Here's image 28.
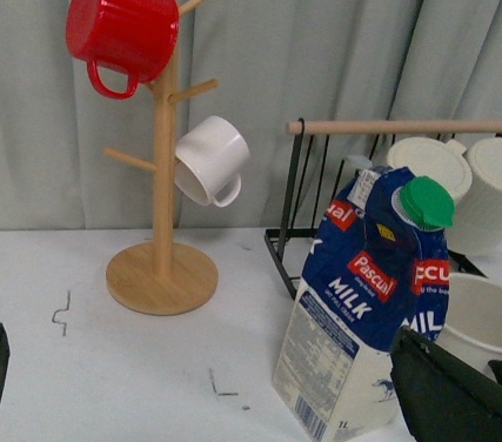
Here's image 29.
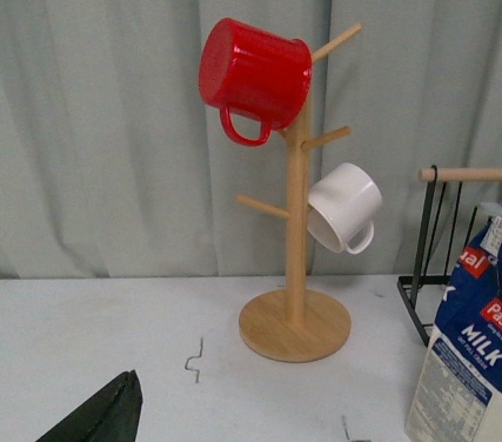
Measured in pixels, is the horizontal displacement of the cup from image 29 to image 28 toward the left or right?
Left
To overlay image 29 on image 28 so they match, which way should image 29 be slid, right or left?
Left
